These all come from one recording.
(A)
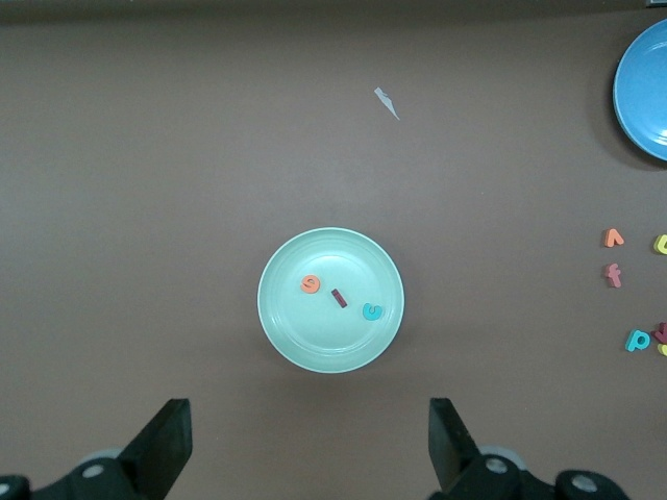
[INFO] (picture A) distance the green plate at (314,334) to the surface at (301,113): 12.2 in
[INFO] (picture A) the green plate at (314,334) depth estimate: 22.3 in
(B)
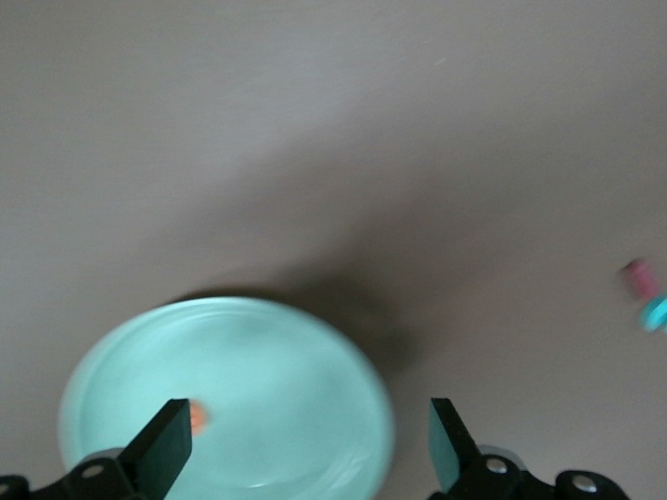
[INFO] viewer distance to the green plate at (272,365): 10.3 in
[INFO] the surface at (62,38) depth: 8.3 in
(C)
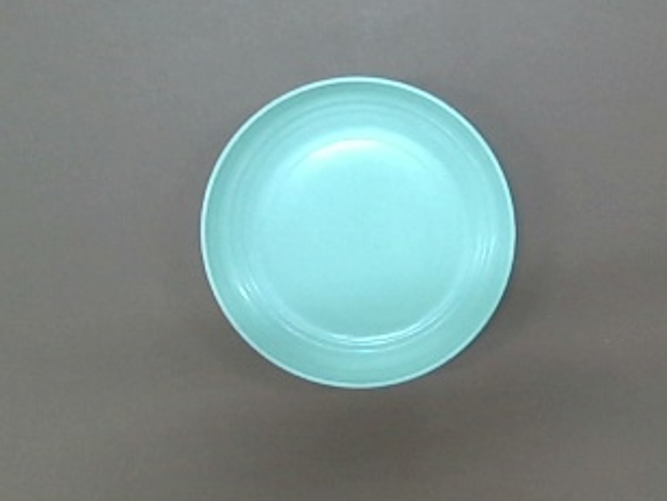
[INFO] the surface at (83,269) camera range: 22.5 in
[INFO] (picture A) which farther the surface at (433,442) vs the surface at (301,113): The surface at (301,113)
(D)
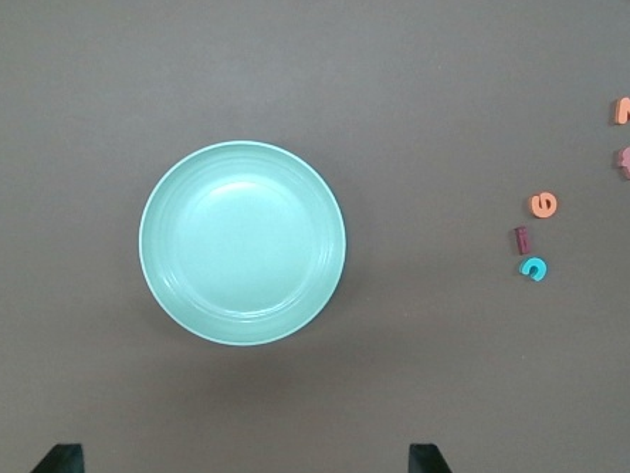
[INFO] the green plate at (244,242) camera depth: 21.5 in
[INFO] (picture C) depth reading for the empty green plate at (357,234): 21.7 in
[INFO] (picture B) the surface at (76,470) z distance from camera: 4.1 in
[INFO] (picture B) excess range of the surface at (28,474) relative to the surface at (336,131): 2.0 in
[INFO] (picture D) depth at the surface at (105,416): 21.9 in
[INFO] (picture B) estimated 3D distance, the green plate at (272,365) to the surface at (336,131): 5.9 in
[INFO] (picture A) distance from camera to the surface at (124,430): 22.9 in
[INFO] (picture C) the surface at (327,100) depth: 20.8 in
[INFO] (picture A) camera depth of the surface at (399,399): 22.5 in
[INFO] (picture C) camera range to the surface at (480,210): 21.0 in
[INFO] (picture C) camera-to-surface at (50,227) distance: 22.4 in
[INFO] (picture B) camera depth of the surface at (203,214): 9.4 in
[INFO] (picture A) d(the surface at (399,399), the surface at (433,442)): 17.8 in
